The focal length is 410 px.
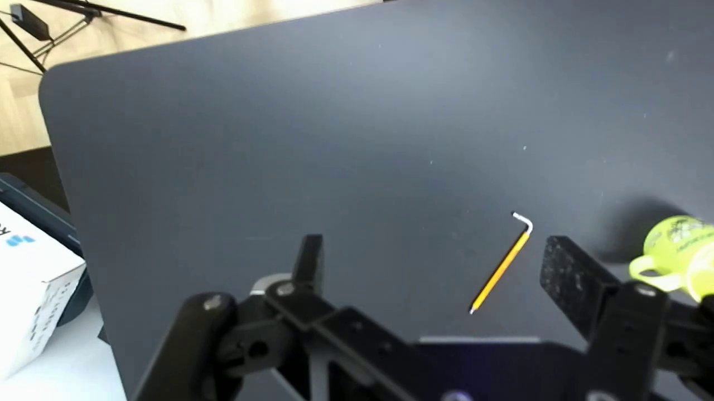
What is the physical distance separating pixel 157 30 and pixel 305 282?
1.498 m

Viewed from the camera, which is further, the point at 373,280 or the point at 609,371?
the point at 373,280

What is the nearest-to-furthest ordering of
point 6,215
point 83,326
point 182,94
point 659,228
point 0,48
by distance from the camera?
point 659,228, point 182,94, point 6,215, point 83,326, point 0,48

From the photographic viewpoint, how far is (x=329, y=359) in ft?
0.304

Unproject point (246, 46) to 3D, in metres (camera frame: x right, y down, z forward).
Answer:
(-0.155, -0.215, 0.562)

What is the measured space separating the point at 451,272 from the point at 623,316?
0.504 meters

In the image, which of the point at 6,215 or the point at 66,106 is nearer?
the point at 66,106

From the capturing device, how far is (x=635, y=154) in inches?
20.41

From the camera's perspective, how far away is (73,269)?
3.054 ft

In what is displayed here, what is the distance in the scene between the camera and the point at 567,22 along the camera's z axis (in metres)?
0.496

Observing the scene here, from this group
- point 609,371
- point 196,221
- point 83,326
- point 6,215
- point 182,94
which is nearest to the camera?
point 609,371

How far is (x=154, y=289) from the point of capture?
67.7 centimetres

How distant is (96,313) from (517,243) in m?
1.153

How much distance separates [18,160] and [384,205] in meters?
1.187

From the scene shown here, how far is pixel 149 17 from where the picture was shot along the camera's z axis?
1.276 m

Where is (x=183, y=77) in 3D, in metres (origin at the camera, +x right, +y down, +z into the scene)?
(-0.252, -0.180, 0.586)

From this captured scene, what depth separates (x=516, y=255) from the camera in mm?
570

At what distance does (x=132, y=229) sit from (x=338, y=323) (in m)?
0.667

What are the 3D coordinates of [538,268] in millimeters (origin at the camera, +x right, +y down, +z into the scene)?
(249, 92, 569)

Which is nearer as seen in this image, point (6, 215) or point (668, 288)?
point (668, 288)

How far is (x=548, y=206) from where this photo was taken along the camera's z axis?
1.799 feet

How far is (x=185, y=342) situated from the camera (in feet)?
0.306

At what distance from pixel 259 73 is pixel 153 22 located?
0.956 metres
